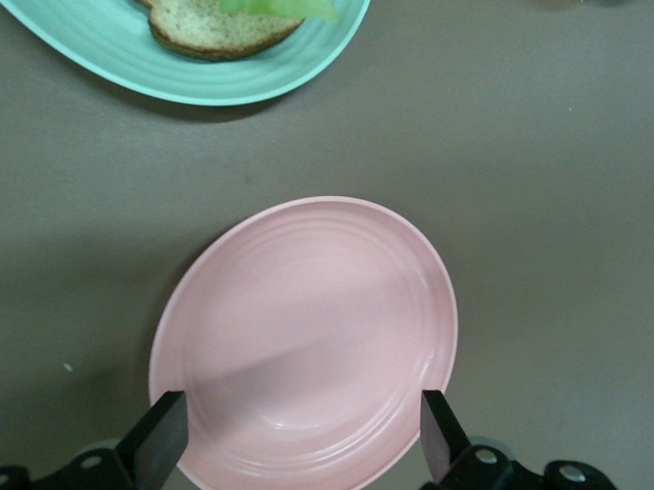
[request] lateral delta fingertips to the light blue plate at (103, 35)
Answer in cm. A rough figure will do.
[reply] 9 cm to the left
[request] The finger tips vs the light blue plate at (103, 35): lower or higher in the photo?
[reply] lower
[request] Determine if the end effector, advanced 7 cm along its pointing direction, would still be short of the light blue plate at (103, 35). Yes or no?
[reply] no
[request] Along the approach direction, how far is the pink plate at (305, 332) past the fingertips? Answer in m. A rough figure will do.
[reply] 0.09 m
